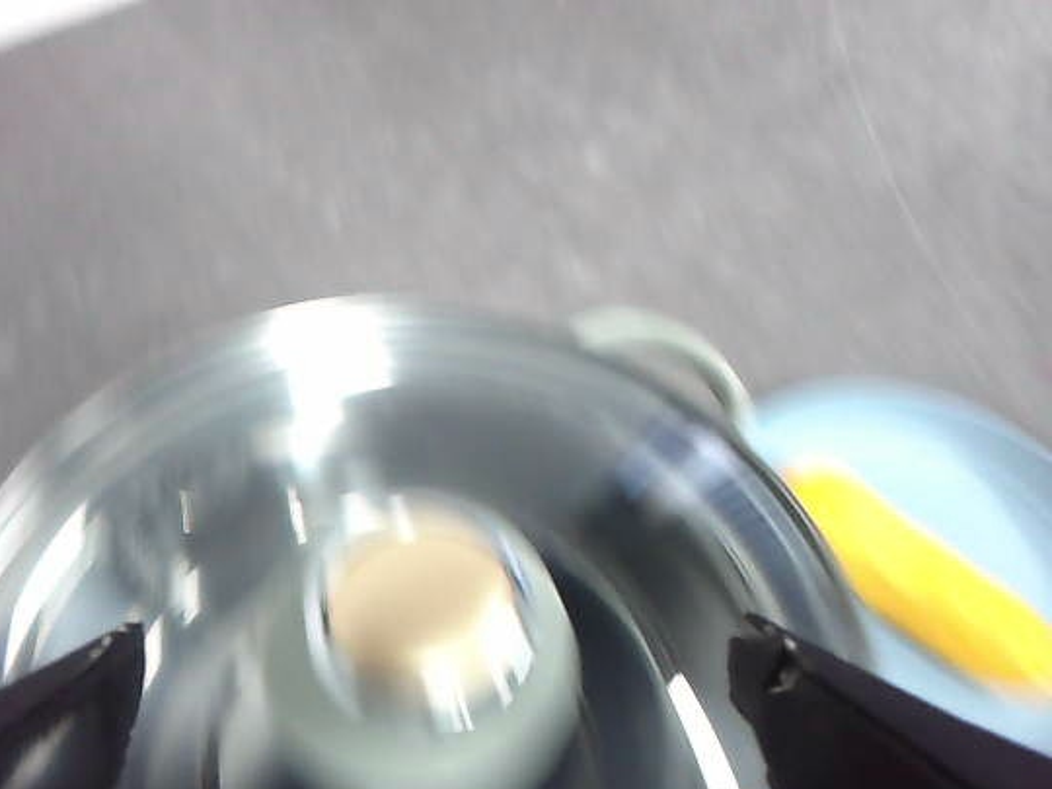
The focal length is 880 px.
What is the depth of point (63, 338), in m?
0.434
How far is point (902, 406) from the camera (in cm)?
40.9
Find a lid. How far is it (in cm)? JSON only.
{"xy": [439, 565], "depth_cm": 17.8}
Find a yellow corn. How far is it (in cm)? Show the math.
Position in the image: (916, 583)
Endpoints: (890, 620), (944, 546)
Size in pixels = √((944 - 890)² + (620 - 546)²) = 92 px
Real size ≈ 3.8 cm
Distance from the camera = focal length · real size / size in pixels = 880 · 3.8 / 92 = 36.3 cm
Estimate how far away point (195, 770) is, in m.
0.292
